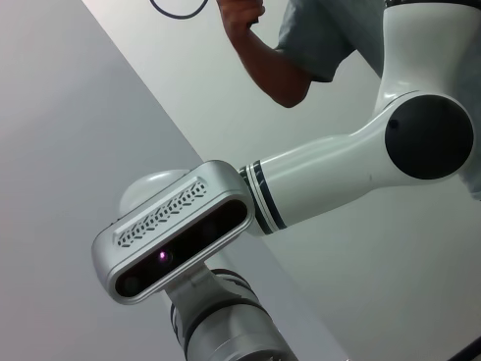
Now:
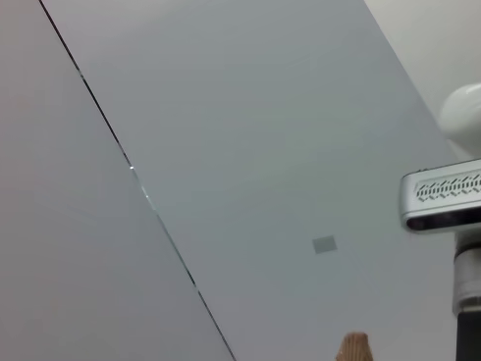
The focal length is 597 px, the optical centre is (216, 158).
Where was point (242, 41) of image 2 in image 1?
[67, 184]
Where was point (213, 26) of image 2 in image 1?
[34, 172]
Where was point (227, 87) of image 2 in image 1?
[54, 232]
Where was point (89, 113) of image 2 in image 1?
out of view
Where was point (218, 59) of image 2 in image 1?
[42, 204]
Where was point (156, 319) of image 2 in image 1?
out of view
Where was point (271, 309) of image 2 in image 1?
out of view
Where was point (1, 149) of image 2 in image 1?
out of view
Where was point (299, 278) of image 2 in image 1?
out of view
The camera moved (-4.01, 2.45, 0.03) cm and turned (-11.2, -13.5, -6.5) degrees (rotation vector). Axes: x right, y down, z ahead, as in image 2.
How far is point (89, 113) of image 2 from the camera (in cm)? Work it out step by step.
In image 1: out of view, so can't triangulate
Estimated depth ≈ 93.3 cm
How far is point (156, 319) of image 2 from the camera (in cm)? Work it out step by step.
In image 1: out of view, so can't triangulate
Estimated depth ≈ 81.0 cm
